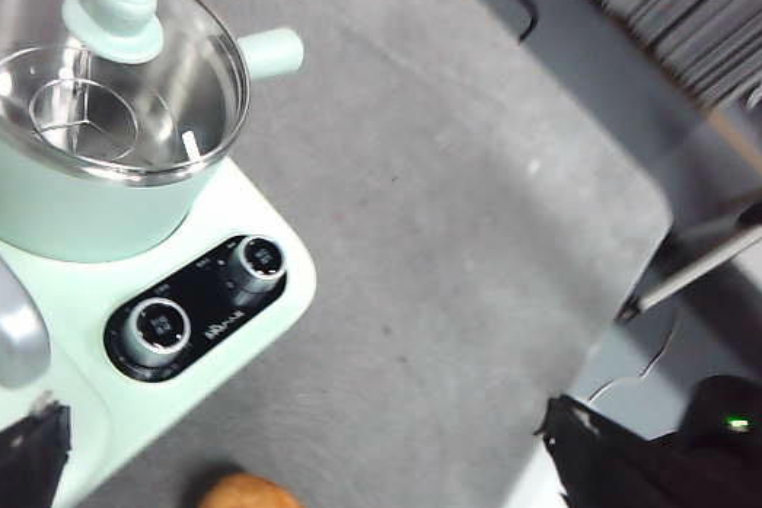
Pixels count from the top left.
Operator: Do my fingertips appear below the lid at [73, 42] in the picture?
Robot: yes
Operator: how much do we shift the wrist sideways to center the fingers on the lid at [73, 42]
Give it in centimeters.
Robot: 11.7 to the left
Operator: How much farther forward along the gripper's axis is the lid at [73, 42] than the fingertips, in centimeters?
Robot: 23.7
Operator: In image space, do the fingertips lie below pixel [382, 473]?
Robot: no
